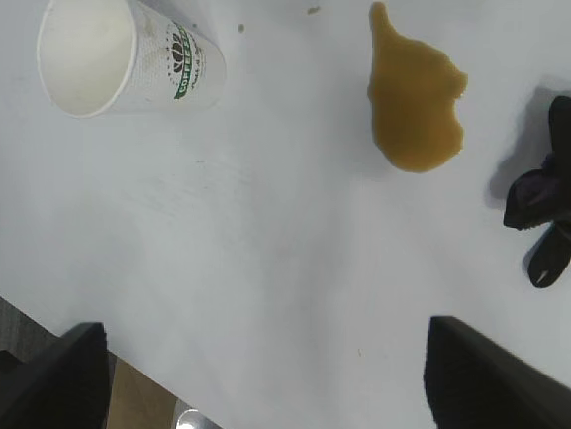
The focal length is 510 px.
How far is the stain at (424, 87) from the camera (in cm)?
31.5
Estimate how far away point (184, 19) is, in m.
0.407
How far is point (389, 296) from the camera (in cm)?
34.3
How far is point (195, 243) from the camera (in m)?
0.418
